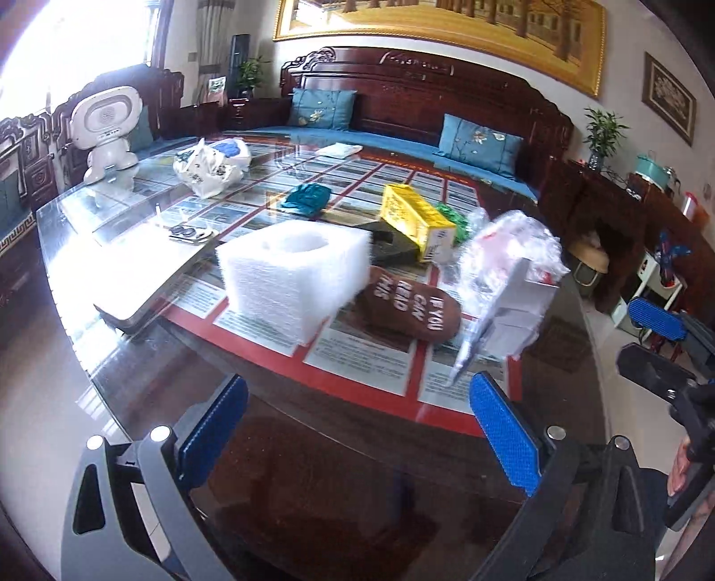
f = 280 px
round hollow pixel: (299, 242)
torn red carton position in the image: not found
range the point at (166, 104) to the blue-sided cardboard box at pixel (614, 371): no blue-sided cardboard box in this image
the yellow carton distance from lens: 0.282m
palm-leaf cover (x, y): no palm-leaf cover in view
